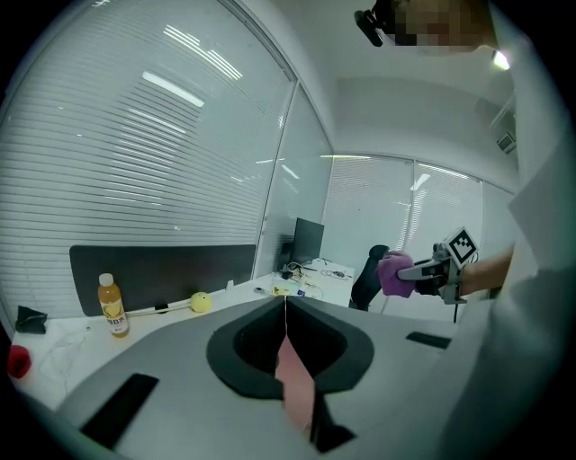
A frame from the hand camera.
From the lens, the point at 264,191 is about 79.0 centimeters away.
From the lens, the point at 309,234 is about 113.0 centimeters away.
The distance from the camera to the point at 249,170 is 65.9 centimeters.
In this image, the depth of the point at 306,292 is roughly 79.8 centimeters.
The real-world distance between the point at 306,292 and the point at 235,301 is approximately 43.0 centimeters.
